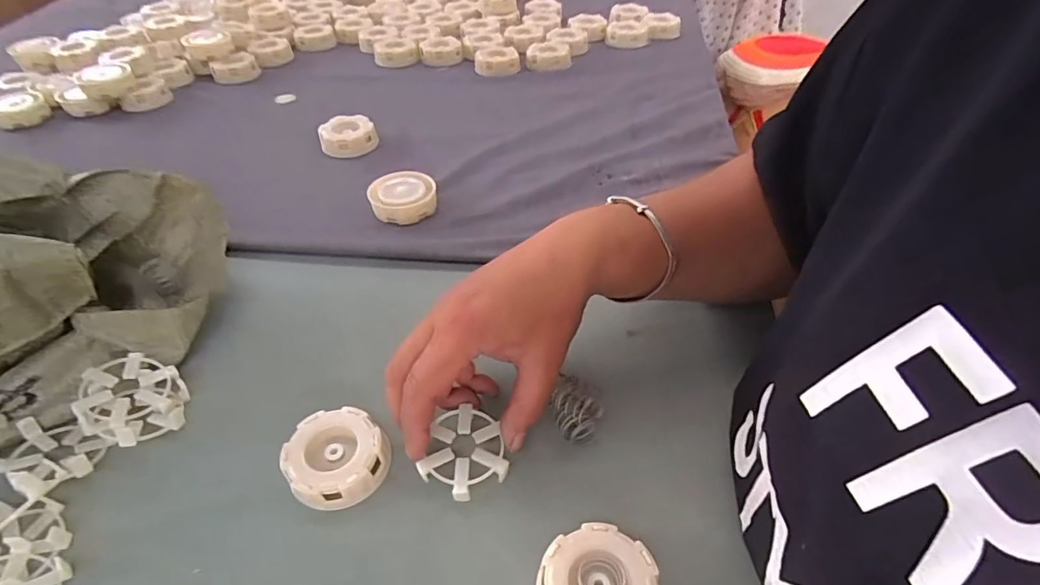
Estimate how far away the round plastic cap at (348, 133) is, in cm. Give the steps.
Edge pixels: (318, 137), (379, 137)
Actual size ≈ 7.0 cm
Size in pixels = 379 − 318 = 61 px
Focal length ≈ 510 px
Distance = focal length × actual size / size in pixels = 510 × 7.0 / 61 = 58.5 cm
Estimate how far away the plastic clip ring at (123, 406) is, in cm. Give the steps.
Edge pixels: (74, 401), (190, 400)
Actual size ≈ 7.9 cm
Size in pixels = √((190 − 74)² + (401 − 400)²) = 116 px
Distance = focal length × actual size / size in pixels = 510 × 7.9 / 116 = 34.7 cm
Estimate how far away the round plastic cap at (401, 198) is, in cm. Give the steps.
Edge pixels: (366, 195), (437, 195)
Actual size ≈ 7.0 cm
Size in pixels = 437 − 366 = 71 px
Distance = focal length × actual size / size in pixels = 510 × 7.0 / 71 = 50.3 cm
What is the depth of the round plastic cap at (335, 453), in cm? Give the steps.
Edge pixels: (279, 458), (391, 458)
Actual size ≈ 7.0 cm
Size in pixels = 391 − 279 = 112 px
Distance = focal length × actual size / size in pixels = 510 × 7.0 / 112 = 31.9 cm
